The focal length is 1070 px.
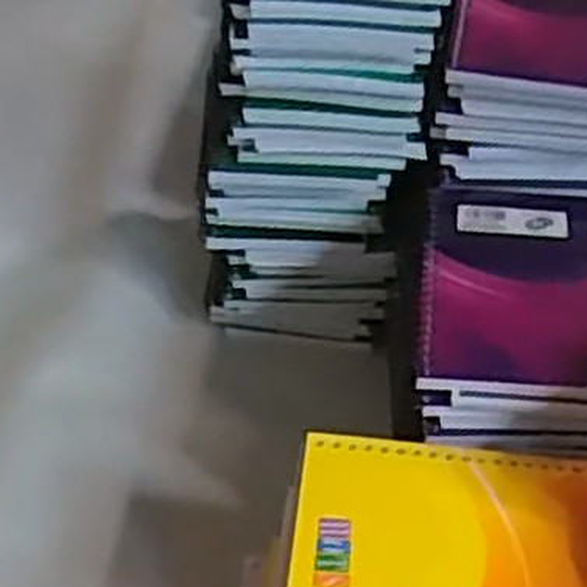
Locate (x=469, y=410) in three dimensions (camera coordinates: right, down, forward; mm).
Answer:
(70, 46, 421)

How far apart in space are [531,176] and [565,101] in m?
0.042

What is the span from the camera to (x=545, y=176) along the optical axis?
522mm

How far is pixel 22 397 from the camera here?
558mm

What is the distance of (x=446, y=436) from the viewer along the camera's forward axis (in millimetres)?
422

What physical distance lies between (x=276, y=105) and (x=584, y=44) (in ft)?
0.480

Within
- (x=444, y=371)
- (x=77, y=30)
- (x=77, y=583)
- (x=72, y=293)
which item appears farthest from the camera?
(x=77, y=30)

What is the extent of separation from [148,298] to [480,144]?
211mm

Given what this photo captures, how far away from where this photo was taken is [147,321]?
0.602 meters

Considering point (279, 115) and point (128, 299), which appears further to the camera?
point (128, 299)

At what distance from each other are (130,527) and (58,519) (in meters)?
0.033

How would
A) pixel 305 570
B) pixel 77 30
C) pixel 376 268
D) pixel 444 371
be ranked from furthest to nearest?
pixel 77 30 → pixel 376 268 → pixel 444 371 → pixel 305 570

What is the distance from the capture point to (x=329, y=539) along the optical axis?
37.7 centimetres

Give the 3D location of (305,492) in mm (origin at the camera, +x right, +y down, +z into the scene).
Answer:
(4, 74, 394)

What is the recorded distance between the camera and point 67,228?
65.9 cm

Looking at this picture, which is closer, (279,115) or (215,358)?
(279,115)

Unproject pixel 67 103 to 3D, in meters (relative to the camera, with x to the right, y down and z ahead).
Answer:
(-0.147, -0.123, 0.748)

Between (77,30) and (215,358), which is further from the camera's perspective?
(77,30)

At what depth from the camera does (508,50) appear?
0.503 metres

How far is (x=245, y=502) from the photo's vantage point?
511 mm

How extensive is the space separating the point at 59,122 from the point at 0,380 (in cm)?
22.7

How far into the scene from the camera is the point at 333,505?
38.8 cm

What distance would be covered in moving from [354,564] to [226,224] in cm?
23.2
